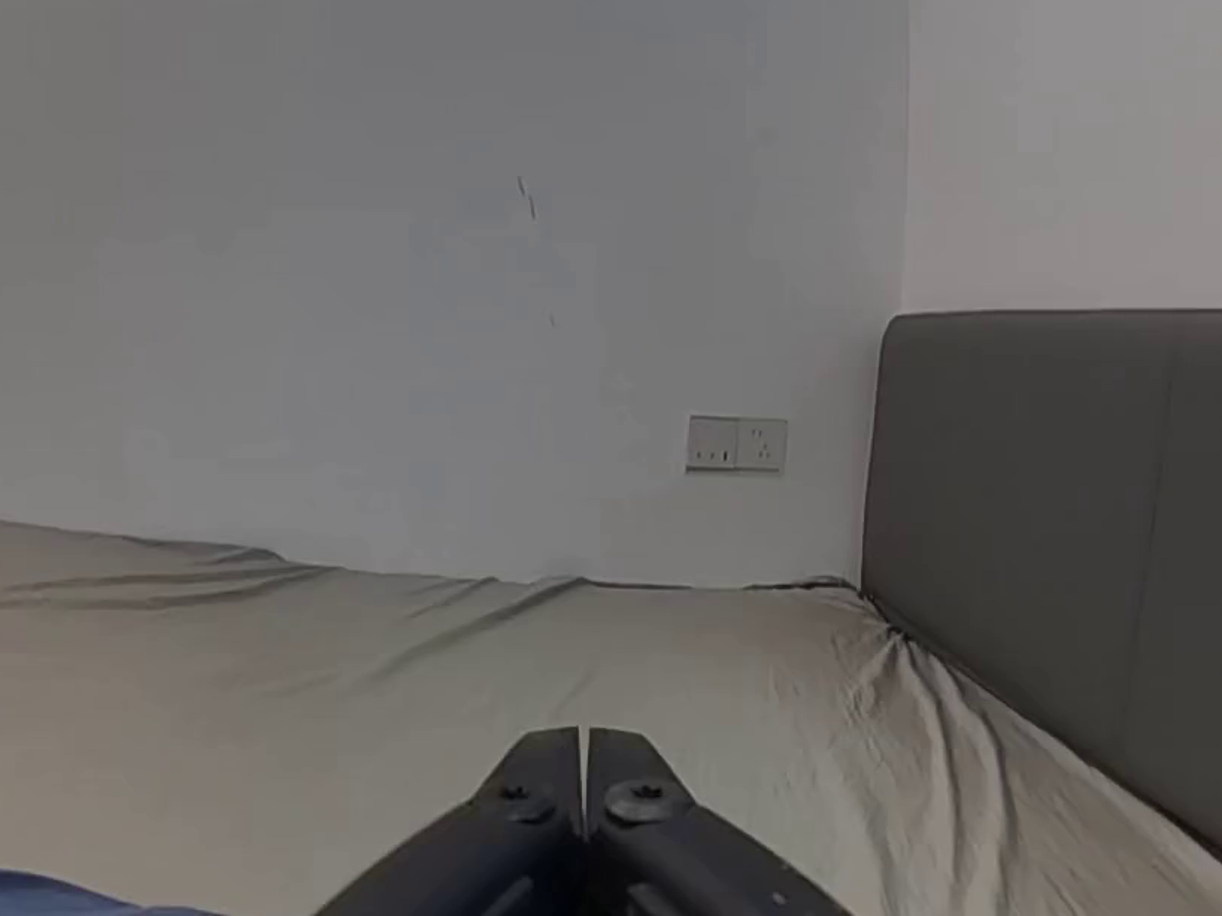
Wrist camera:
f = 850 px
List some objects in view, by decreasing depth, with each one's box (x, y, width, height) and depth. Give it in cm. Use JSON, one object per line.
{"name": "white wall socket", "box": [734, 418, 54, 55], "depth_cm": 147.0}
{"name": "white wall socket", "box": [685, 415, 57, 56], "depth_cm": 146.1}

